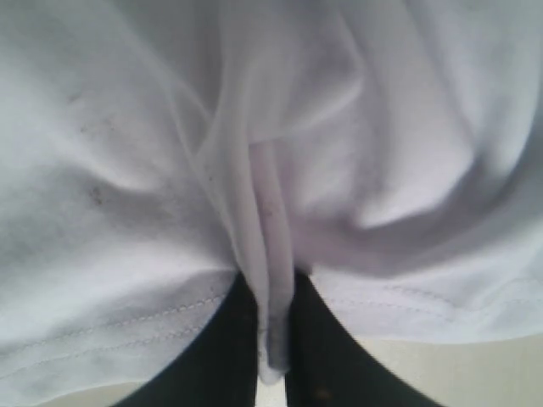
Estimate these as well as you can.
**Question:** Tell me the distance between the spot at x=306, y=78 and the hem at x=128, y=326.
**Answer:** 9.0 cm

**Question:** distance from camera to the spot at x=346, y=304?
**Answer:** 13.1 cm

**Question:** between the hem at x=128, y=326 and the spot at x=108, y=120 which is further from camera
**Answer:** the hem at x=128, y=326

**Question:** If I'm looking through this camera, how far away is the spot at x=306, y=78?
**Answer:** 10.3 cm

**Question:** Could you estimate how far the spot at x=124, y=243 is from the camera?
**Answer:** 11.6 cm

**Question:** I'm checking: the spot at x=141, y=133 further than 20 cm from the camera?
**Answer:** nope

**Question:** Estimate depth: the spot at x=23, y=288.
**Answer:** 11.7 cm

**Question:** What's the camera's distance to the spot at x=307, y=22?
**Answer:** 9.9 cm

